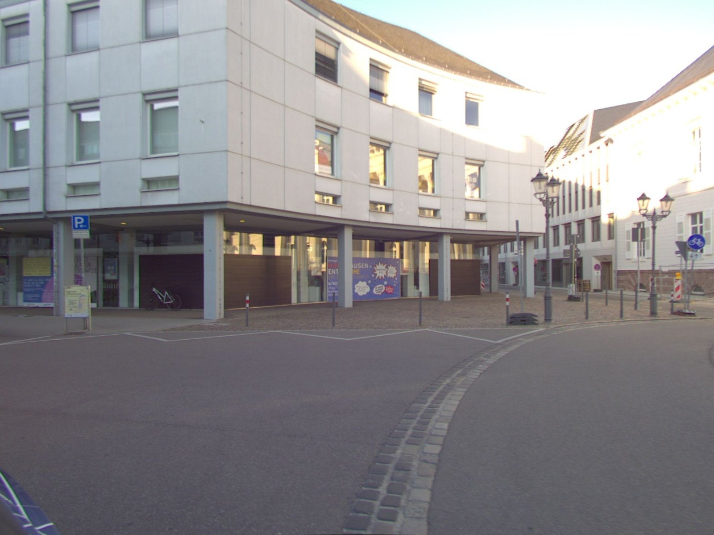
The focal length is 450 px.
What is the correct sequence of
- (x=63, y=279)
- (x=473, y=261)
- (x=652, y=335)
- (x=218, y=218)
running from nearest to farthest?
(x=652, y=335) → (x=218, y=218) → (x=63, y=279) → (x=473, y=261)

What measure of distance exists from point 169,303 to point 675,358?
16.3 metres

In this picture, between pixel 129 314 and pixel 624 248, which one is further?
pixel 624 248

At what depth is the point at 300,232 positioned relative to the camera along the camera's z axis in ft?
68.1

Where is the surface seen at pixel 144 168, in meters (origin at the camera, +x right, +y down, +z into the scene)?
(-7.03, -3.18, 14.83)

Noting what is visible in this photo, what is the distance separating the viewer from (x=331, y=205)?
19740 millimetres

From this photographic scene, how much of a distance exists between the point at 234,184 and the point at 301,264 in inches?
304

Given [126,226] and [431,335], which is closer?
[431,335]

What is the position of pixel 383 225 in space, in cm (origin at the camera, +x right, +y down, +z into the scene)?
(121, -185, 2034)

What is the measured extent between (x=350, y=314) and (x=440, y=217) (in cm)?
794

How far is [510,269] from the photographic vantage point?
6174 centimetres

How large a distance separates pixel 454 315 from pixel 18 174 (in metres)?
16.9

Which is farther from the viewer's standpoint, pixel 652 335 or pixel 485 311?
pixel 485 311

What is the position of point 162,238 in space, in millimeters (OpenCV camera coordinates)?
(-10009, -1439, 23024)

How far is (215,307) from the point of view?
1452cm

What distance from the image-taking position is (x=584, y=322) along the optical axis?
14160 mm

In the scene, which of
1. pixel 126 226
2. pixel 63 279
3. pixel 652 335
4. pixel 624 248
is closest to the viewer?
pixel 652 335

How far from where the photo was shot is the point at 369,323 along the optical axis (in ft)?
46.5

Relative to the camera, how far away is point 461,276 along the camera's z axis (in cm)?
2693

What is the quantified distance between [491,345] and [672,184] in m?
29.1

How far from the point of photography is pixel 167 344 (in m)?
9.78

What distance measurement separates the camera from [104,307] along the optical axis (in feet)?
66.8

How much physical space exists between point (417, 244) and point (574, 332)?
17808 millimetres
